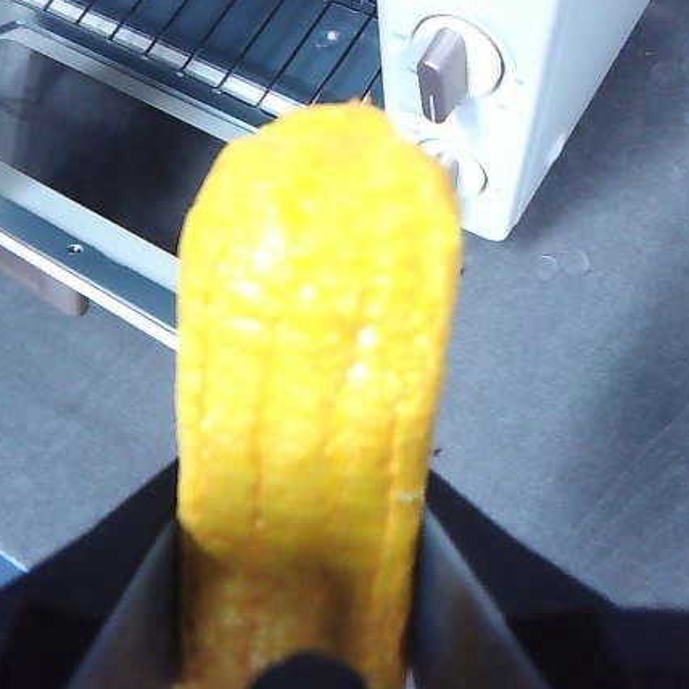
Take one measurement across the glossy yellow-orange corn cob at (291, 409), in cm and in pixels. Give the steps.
Physical size ≈ 3.3 cm
Opposite edges: (175, 407), (434, 412)
Apparent size = √((434 - 175)² + (412 - 407)²) = 259 px
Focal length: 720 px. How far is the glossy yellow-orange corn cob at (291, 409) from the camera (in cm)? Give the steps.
Depth = focal length · physical size / apparent size = 720 · 3.3 / 259 = 9.2 cm
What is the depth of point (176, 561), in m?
0.104
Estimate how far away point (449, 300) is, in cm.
9.0
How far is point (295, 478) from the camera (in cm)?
9.2
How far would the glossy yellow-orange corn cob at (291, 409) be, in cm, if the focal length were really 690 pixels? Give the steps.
Depth = focal length · physical size / apparent size = 690 · 3.3 / 259 = 8.8 cm
